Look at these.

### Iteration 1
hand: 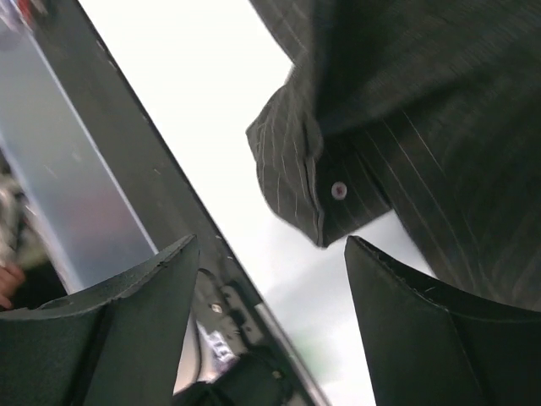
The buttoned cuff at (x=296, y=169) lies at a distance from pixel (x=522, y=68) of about 11.5 cm.
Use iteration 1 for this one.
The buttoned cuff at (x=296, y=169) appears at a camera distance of 18.4 cm.
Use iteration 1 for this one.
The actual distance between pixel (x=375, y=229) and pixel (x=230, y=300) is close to 18.4 cm.

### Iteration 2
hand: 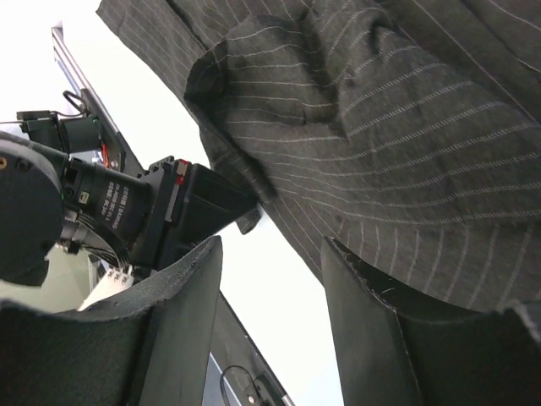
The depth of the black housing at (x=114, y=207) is 22.1 cm.

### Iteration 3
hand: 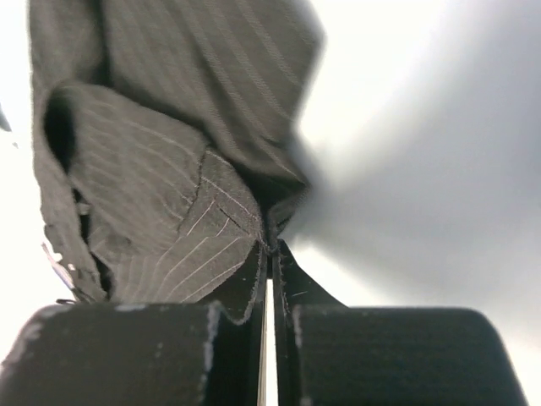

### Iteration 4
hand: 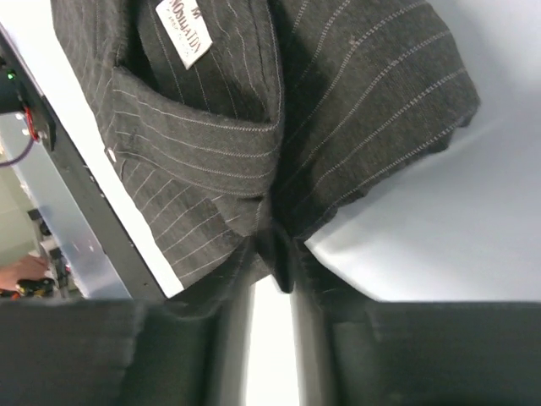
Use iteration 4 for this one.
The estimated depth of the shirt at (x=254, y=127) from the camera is 12.4 cm.
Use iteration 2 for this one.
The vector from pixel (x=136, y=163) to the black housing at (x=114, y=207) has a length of 34.3 cm.
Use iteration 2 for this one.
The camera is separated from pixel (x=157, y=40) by 37.8 cm.
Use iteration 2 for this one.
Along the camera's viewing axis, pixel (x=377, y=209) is 17.6 cm out.
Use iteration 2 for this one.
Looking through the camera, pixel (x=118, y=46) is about 48.0 cm away.
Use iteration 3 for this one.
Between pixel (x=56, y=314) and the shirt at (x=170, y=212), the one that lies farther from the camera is the shirt at (x=170, y=212).
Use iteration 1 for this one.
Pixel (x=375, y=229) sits 23.4 cm from the camera.
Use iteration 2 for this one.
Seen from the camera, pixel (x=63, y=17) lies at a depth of 64.8 cm.
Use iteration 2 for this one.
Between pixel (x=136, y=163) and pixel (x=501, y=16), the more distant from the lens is pixel (x=136, y=163).
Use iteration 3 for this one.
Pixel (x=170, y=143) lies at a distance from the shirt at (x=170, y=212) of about 4.7 cm.
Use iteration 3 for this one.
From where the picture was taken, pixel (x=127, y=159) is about 22.7 cm away.
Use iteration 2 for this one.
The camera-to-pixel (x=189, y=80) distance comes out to 25.6 cm.
